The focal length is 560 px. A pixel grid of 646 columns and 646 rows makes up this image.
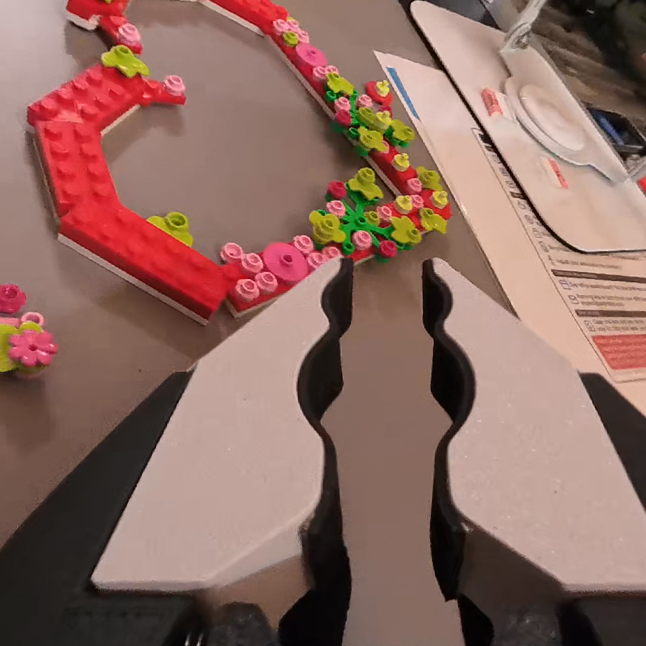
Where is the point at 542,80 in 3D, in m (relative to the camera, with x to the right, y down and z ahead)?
(0.180, -0.196, 0.434)

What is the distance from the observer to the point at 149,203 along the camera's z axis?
7.72 inches

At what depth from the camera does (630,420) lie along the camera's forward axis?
81 millimetres

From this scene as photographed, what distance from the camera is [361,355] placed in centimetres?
20.2

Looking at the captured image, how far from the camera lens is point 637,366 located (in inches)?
11.15

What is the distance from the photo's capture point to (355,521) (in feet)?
0.548

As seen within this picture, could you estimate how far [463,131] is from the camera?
1.096 ft

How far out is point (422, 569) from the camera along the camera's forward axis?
0.168 meters

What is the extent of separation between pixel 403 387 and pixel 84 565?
0.476 ft

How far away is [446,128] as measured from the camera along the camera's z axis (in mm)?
323

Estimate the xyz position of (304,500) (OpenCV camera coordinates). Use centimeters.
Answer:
(-0.2, 2.3, 7.5)

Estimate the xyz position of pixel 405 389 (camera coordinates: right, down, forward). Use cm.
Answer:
(3.1, 2.4, 20.3)

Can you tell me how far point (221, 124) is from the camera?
0.233 m

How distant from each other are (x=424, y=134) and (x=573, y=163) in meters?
0.138
